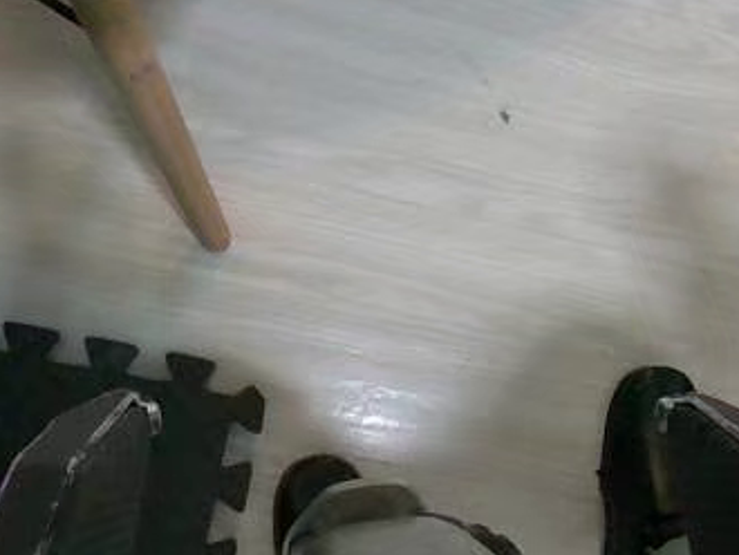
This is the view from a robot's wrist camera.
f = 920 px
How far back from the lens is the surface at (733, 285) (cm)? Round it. 68 centimeters, roughly.
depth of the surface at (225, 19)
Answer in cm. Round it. It's about 63 centimeters away.
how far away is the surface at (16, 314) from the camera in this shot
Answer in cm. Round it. 61 centimeters, roughly.
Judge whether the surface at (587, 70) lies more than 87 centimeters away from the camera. nope
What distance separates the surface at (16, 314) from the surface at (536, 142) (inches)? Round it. Roughly 15 inches.
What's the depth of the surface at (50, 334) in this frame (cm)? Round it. Somewhere near 61 centimeters.
